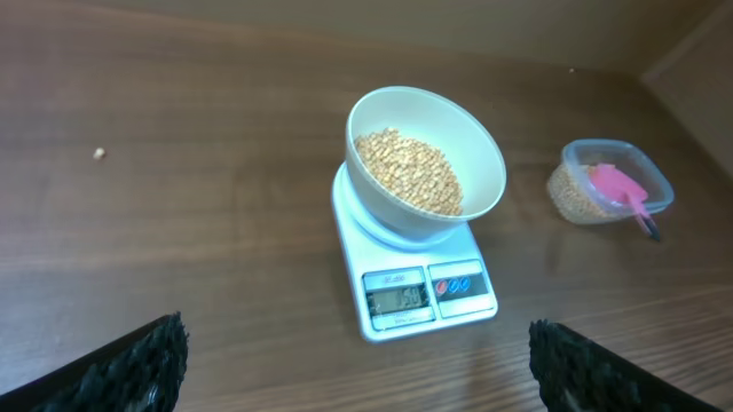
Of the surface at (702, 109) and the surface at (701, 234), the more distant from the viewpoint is the surface at (702, 109).
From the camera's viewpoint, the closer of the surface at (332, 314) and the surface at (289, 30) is the surface at (332, 314).
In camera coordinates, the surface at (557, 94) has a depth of seventy-three centimetres.
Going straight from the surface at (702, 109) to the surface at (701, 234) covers thirty-eight centimetres.
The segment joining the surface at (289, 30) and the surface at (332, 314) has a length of forty-four centimetres.
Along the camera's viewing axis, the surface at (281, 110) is forty-seven centimetres out.
